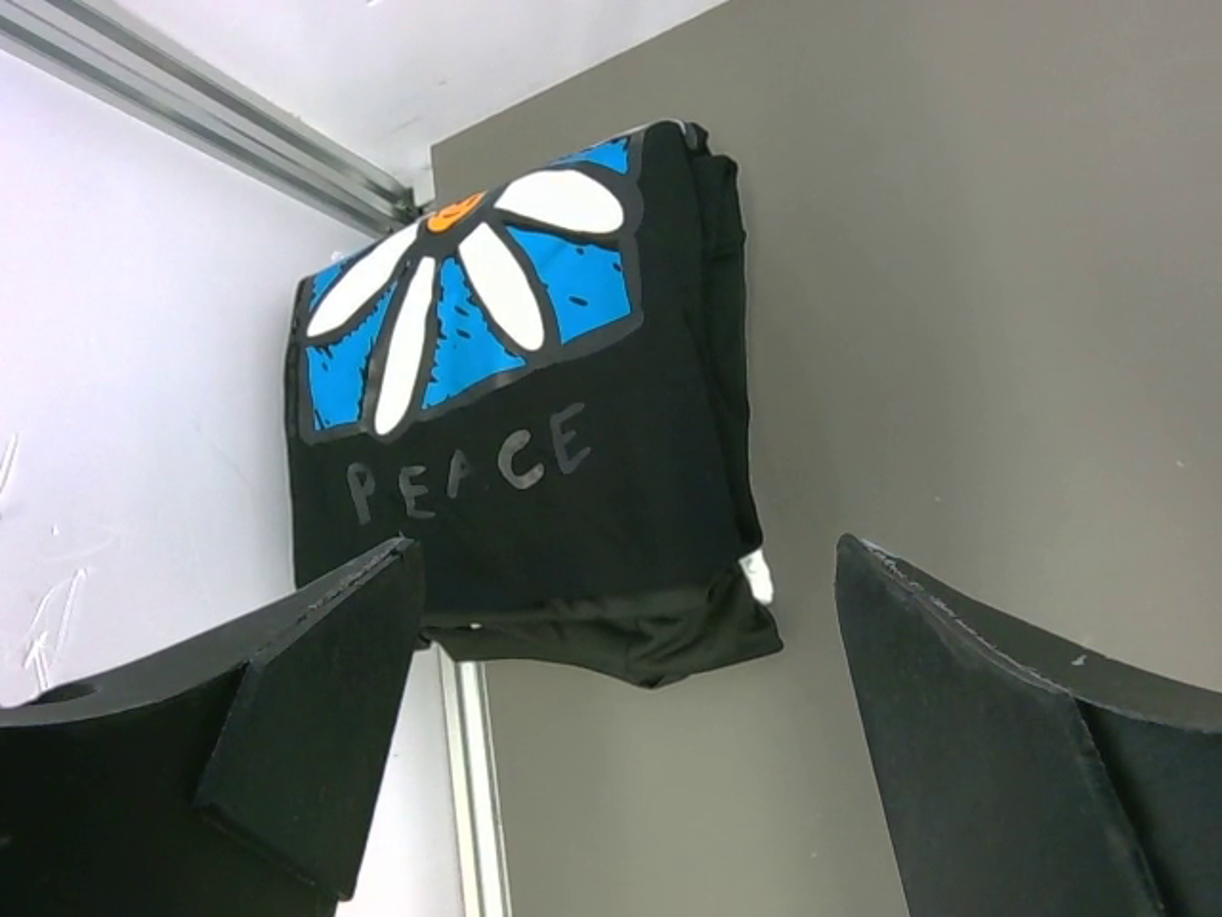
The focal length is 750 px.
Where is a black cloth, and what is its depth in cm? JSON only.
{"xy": [566, 482], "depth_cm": 31.5}
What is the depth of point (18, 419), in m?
0.287
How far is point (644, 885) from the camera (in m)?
0.342
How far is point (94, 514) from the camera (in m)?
0.306
